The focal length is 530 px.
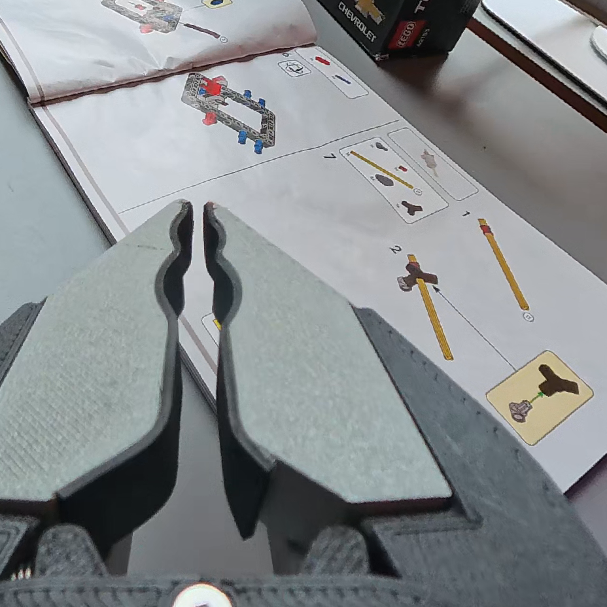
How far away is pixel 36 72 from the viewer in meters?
0.240

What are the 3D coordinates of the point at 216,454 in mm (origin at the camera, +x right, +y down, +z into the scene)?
(-33, 51, 182)

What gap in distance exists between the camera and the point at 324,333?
0.093m

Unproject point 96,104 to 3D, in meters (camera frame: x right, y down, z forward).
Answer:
(-0.110, -0.104, 0.250)

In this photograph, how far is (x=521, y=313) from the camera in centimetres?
25.8

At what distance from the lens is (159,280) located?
0.323ft

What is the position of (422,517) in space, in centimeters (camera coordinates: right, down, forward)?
(1.3, 2.5, 7.0)

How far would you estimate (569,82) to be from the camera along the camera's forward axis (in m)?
0.411

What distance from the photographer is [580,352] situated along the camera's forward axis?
255 millimetres

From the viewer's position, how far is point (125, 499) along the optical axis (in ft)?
0.224

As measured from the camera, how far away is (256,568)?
16.9cm

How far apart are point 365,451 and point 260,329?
27 millimetres

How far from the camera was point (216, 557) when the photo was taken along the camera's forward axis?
0.545 ft
